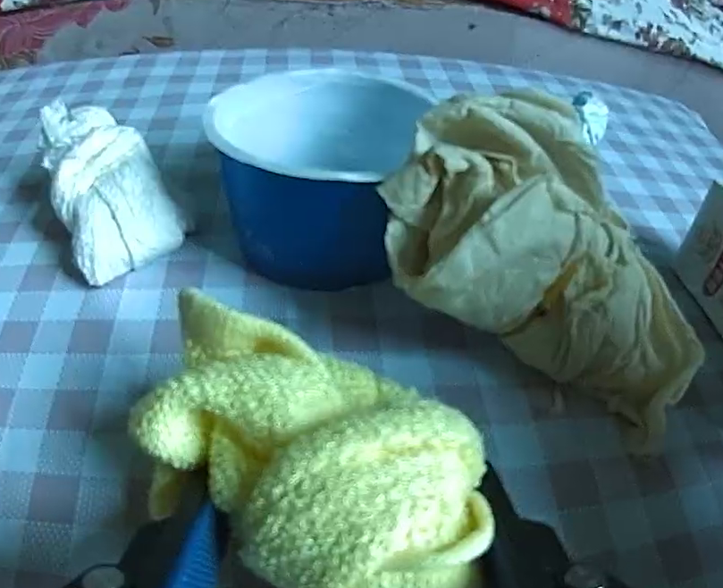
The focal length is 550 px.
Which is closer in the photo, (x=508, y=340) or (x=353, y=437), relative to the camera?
(x=353, y=437)

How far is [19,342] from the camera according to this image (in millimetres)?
155

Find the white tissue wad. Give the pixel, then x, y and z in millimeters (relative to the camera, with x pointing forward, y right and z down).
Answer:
(109,200), at (173, -87, -34)

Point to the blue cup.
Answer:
(315, 173)

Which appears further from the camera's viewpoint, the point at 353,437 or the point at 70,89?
the point at 70,89

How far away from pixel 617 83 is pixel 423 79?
9.17 inches

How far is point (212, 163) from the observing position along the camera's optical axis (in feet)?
0.77

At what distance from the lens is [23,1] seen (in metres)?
0.33

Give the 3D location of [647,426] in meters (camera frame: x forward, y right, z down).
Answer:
(0.145, 0.087, 0.038)

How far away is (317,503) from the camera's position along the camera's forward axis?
0.276 feet

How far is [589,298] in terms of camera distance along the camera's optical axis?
146mm

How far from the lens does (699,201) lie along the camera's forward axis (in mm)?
267

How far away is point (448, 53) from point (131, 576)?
1.420 feet

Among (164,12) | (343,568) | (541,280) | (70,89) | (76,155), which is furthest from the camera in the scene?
(164,12)

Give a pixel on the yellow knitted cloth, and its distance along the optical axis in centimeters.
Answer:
(332, 495), 8.5 centimeters

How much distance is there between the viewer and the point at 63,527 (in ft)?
0.38

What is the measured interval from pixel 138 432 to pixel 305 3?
37.8cm

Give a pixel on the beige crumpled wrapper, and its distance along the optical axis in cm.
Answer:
(527, 256), 13.8 cm

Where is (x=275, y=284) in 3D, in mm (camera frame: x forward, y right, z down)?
(185, -29, -3)

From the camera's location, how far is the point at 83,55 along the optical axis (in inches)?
14.95

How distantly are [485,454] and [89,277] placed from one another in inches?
5.52
